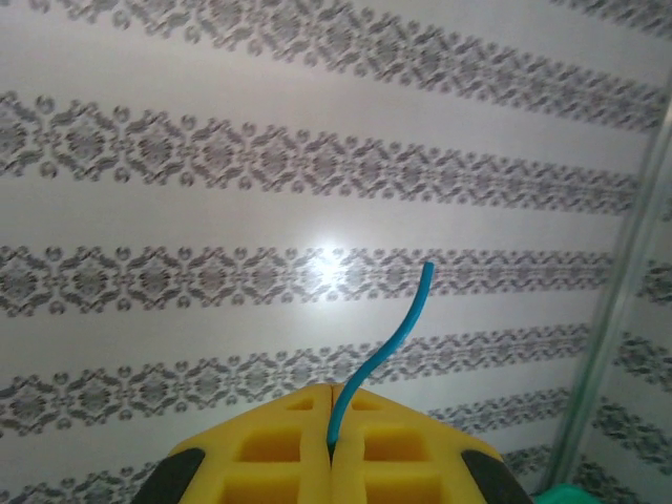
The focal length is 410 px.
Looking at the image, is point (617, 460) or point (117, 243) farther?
point (617, 460)

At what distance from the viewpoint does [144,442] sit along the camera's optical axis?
48.1 centimetres

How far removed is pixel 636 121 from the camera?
2.108 ft

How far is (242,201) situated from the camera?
0.45m

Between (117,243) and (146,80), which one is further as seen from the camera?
(117,243)

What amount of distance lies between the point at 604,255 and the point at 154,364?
72.9 cm

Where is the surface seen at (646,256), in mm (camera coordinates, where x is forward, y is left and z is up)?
(694, -539, -2)

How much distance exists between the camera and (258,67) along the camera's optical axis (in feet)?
1.35

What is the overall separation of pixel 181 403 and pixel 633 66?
785mm

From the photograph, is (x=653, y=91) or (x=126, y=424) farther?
(x=653, y=91)

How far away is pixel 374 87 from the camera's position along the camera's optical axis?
1.532 feet

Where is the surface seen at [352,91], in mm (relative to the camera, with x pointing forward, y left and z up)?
(458, -26, 182)

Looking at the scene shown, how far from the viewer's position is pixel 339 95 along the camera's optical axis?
0.45 metres

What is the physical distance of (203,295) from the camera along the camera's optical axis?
459mm

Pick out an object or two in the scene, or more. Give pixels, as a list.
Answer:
- blue cable [395, 340]

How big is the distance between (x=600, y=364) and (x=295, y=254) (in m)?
0.64

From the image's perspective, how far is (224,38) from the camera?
15.49 inches

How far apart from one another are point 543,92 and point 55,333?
0.66m
